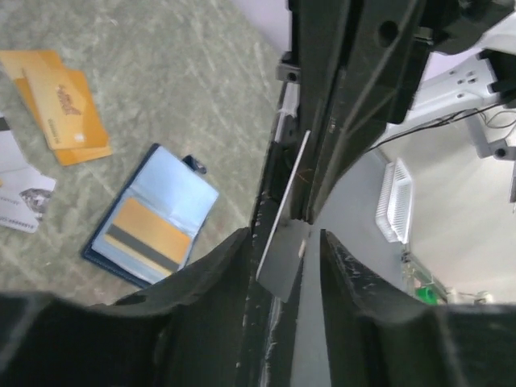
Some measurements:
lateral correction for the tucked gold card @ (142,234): Left.
